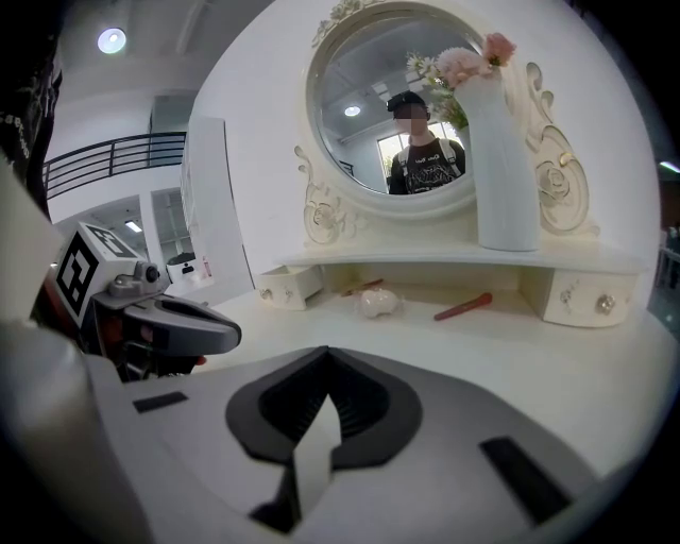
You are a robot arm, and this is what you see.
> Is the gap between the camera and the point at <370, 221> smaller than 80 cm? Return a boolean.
true
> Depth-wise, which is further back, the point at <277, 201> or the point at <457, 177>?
the point at <277, 201>
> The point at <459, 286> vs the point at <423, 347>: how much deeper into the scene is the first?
10.8 cm
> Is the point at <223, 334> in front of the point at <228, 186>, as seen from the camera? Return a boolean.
true
